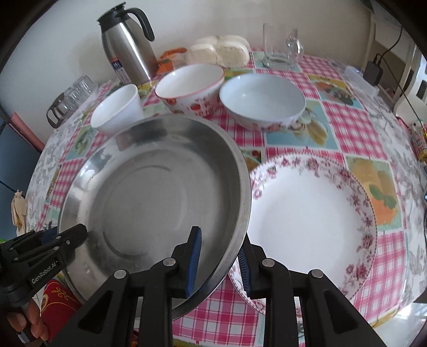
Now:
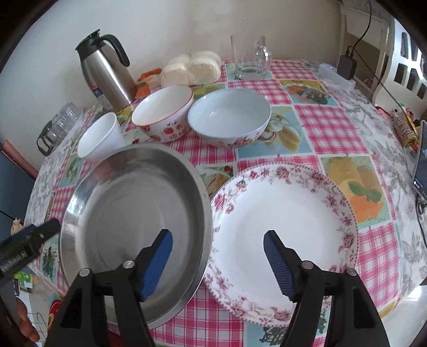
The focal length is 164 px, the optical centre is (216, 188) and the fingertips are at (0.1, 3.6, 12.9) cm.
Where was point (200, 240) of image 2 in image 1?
[231, 224]
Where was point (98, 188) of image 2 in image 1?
[112, 161]
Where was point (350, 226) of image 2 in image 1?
[370, 227]
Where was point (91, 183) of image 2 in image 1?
[106, 154]
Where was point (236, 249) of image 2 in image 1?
[260, 237]
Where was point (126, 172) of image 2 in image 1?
[146, 145]
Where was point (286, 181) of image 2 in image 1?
[314, 174]
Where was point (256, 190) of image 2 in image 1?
[285, 179]
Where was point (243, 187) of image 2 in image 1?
[273, 174]
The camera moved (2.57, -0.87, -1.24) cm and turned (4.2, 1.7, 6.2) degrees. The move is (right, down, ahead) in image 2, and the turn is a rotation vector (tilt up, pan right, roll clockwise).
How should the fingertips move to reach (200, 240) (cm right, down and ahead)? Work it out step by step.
Same point in image 1: (231, 224)
Lens distortion: small
Without the rotation = (231, 224) rotated by (-4.2, -1.7, -6.2) degrees = (231, 235)
Shift in x = 231 − 200 = 31 px
Pixels from centre = 231 − 216 = 15 px
Depth = (focal length × move right − pixels from centre × move ahead) / shift = (164 × 2.57 − 15 × (-1.24)) / 31 = (421.48 − (-18.6)) / 31 = 440.08 / 31 = 14.2 cm
Right of the camera ≈ -1.4 cm
Down from the camera ≈ 4.7 cm
From the fingertips = (right, down, depth) − fingertips = (-1.4, 4.7, 14.2) − (0.1, 3.6, 12.9) = (-1.5, 1.1, 1.3) cm
Between the fingers? maybe
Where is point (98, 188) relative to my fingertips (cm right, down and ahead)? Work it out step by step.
Same point in image 1: (112, 161)
Lens distortion: too large to triangulate
Estimated depth ≈ 19.7 cm
Right of the camera ≈ -17.5 cm
Down from the camera ≈ 0.1 cm
From the fingertips = (right, down, depth) − fingertips = (-17.5, 0.1, 19.7) − (0.1, 3.6, 12.9) = (-17.6, -3.5, 6.8) cm
Between the fingers? no
